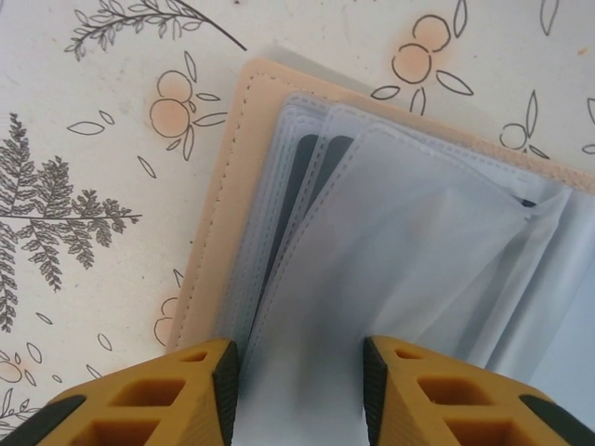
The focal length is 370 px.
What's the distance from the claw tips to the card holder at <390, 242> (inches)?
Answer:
about 1.5 inches
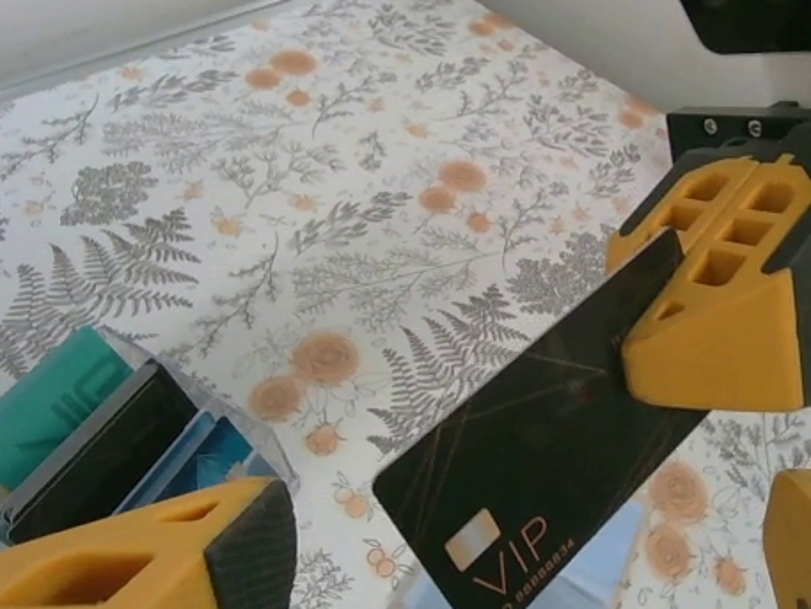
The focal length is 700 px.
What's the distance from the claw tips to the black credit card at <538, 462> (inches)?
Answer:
about 2.0 inches
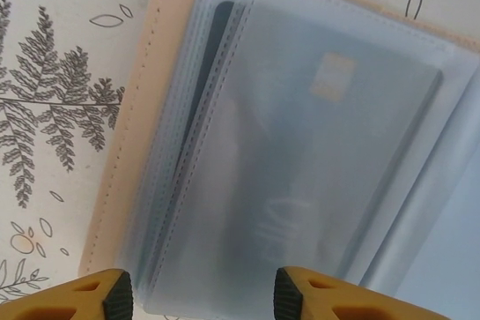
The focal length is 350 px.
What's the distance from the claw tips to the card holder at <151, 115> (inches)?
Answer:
about 2.0 inches
